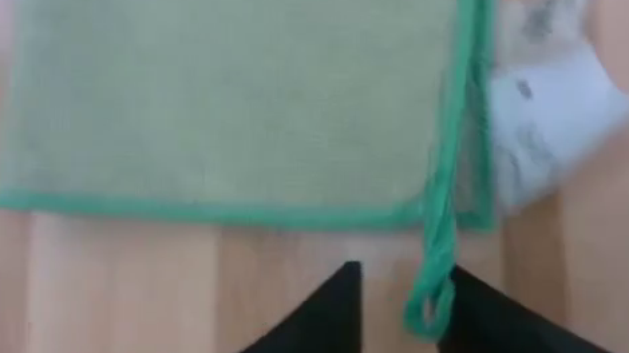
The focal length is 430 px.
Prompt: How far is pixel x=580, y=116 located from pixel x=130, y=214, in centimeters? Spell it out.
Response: fifteen centimetres

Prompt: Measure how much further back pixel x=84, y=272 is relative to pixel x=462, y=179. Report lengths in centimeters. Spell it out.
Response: six centimetres

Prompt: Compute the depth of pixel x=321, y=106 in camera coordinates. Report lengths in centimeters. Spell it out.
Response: fourteen centimetres

